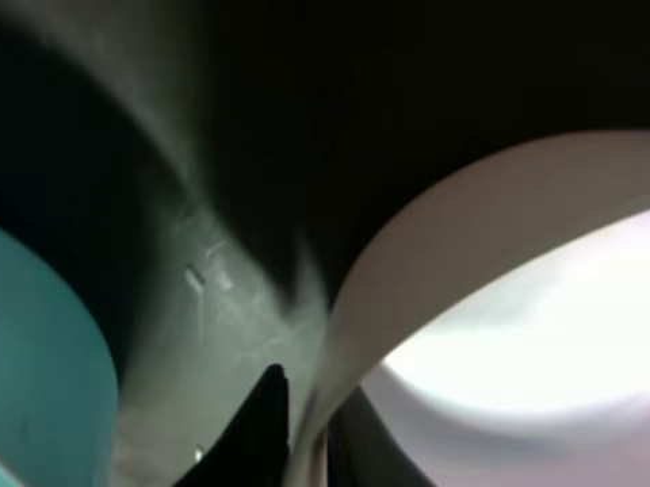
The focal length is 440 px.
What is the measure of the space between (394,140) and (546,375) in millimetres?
88

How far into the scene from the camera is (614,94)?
0.084m

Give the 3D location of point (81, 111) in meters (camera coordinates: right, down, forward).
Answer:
(-0.045, -0.025, 0.079)

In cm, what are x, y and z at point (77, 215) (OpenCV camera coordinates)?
(-5.2, -0.6, 9.0)

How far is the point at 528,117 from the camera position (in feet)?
0.279

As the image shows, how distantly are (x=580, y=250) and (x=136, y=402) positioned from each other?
0.393ft

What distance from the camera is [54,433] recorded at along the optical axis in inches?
2.70

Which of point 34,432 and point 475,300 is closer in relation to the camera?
point 34,432

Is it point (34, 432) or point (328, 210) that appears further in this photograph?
point (328, 210)

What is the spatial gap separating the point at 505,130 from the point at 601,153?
0.017 metres

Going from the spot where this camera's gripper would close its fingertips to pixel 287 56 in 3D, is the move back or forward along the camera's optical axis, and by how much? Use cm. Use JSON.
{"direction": "back", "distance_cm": 1.8}

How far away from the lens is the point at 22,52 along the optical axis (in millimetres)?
74

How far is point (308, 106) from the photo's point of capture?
3.20 inches

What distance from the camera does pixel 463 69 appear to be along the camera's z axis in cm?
8.0

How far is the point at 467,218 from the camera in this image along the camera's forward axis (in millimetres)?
82

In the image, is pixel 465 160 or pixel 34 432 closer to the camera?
pixel 34 432

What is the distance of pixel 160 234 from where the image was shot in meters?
0.093

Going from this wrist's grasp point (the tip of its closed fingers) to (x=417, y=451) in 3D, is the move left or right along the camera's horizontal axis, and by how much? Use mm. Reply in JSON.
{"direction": "right", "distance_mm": 32}

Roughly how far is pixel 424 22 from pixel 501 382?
10.1 centimetres

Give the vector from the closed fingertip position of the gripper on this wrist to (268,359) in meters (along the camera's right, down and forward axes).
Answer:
(-0.009, -0.005, 0.017)

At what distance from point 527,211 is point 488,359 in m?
0.061

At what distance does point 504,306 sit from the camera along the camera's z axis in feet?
0.368

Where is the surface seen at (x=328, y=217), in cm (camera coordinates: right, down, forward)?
(0.1, -0.6, 9.3)

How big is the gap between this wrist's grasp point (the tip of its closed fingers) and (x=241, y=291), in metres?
0.028

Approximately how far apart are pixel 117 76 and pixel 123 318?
5.6cm
